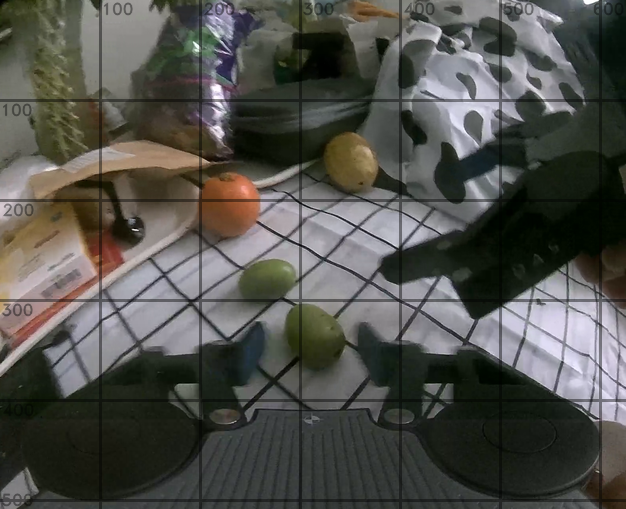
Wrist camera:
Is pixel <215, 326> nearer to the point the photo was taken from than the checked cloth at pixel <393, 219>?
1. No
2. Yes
2.
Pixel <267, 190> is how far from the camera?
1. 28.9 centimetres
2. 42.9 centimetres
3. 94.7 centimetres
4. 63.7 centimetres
1.
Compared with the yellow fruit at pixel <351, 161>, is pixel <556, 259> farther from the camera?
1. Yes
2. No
2.
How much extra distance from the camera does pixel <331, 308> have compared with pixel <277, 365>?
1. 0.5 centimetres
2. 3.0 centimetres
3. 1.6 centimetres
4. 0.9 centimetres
2.
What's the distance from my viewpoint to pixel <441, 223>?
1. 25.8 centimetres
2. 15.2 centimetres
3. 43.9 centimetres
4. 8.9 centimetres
1.
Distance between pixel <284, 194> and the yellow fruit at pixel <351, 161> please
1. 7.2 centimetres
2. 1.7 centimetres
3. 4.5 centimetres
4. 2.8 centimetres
1.
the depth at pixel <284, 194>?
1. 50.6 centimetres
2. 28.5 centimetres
2.
